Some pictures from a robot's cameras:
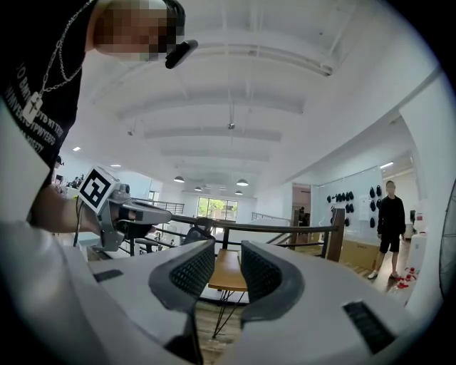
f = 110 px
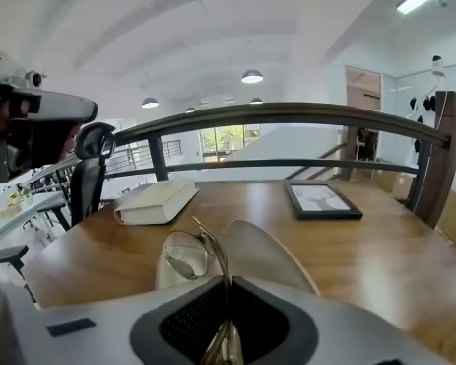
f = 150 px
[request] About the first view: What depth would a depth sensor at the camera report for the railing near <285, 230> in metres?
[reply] 1.11 m from the camera.
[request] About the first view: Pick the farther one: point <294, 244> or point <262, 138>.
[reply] My answer is point <262, 138>.
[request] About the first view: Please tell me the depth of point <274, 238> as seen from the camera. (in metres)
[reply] The depth is 2.34 m.
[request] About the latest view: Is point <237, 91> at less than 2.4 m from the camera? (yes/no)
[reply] No
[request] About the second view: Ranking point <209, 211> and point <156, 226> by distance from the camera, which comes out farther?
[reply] Point <209, 211>, by depth.
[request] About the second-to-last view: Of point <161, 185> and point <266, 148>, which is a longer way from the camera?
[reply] Point <161, 185> is further.
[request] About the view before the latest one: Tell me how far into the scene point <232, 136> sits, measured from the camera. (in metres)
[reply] Approximately 3.45 m.
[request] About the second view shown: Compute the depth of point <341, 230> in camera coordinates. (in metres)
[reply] Somewhere near 0.22 m.
